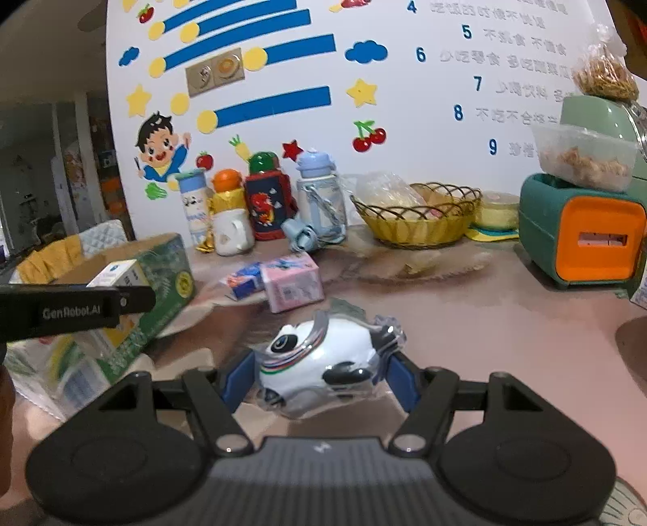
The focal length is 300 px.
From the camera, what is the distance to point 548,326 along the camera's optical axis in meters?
0.251

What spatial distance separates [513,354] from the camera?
233 mm

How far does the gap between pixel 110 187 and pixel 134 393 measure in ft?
9.637

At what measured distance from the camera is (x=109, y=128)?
82.81 inches

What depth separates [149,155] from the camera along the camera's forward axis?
0.695m

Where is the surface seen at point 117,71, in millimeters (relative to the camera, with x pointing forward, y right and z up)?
(580, -617, 637)

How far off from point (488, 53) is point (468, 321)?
1.978ft

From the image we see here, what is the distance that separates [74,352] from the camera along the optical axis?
21.2 centimetres

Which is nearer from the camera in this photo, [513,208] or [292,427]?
[292,427]

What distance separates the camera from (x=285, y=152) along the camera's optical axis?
2.111 ft

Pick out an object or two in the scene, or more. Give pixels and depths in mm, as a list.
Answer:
- panda toy (319, 363): 116 mm
- table (506, 323): 274 mm
- carton (161, 275): 358 mm

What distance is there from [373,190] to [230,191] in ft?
1.110

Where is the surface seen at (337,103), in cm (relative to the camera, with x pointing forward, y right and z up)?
(57.2, 3.4, 38.8)

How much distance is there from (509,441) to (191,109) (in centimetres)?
83.0

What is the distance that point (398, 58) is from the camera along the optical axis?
0.498 m

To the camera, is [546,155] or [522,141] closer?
[546,155]

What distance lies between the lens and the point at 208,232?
2.153ft

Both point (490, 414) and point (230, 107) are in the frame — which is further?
point (230, 107)
